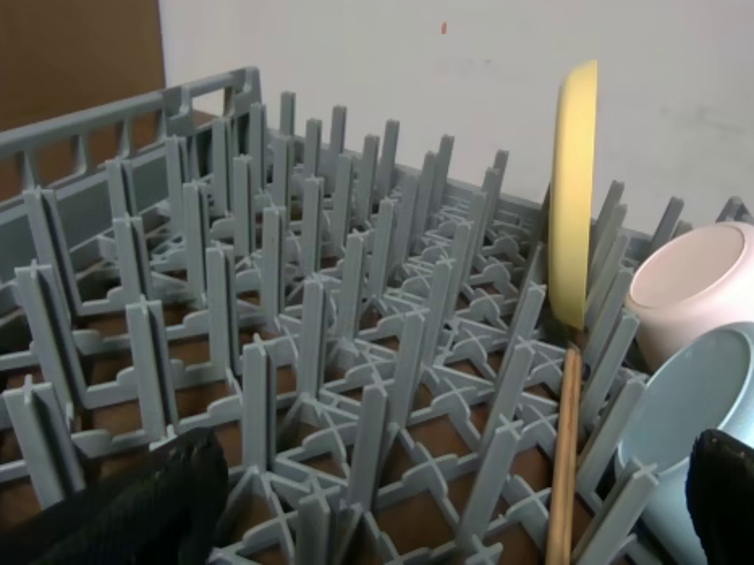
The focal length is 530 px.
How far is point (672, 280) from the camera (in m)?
0.335
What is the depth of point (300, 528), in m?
0.171
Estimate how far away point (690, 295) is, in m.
0.316
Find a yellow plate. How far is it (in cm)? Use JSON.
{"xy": [578, 97], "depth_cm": 28.9}
